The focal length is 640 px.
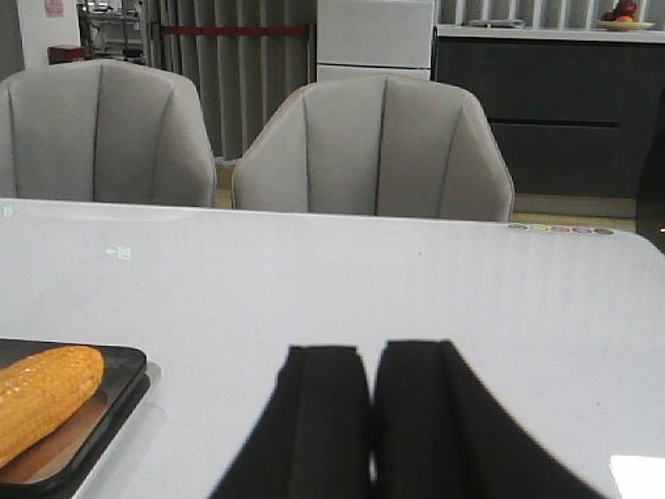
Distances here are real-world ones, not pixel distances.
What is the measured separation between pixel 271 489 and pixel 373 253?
2.294 feet

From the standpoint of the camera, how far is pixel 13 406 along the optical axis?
1.166ft

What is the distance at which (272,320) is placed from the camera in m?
0.607

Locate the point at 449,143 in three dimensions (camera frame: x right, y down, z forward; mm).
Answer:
(207, -187, 1124)

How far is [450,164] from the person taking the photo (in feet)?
3.668

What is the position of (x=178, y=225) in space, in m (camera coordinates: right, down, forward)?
(-0.201, -0.031, 0.853)

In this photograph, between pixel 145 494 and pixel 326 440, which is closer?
pixel 326 440

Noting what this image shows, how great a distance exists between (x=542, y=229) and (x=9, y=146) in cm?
93.9

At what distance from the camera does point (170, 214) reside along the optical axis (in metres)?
0.899

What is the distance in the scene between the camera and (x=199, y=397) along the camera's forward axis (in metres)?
0.487

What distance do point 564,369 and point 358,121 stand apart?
746 millimetres

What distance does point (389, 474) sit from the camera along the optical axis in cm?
8.2

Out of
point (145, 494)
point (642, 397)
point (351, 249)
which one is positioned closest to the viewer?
point (145, 494)

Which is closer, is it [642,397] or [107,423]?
[107,423]

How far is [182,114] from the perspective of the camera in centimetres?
116.0

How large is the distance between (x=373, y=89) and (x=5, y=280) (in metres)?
0.743

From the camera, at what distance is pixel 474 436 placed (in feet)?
0.278

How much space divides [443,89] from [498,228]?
15.99 inches

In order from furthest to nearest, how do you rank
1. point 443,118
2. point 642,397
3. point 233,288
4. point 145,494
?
point 443,118 > point 233,288 > point 642,397 > point 145,494

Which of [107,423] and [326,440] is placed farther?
[107,423]

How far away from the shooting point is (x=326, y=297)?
655mm

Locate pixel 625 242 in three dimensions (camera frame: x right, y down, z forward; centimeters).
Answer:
(37.7, -0.9, 82.2)

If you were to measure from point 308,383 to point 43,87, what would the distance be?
49.90 inches
